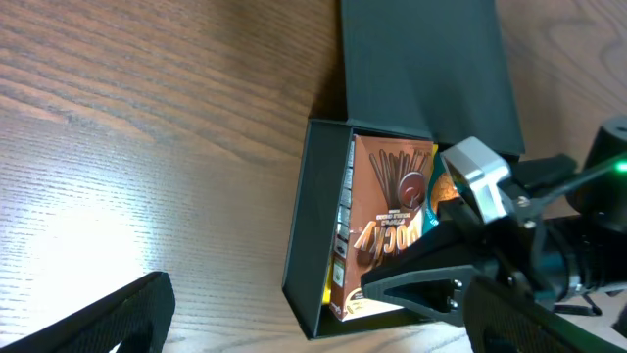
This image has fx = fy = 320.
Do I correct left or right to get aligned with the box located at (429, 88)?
Right.
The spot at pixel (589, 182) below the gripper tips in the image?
No.
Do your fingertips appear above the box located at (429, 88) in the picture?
No.
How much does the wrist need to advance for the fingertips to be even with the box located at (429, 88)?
About 8.2 in.
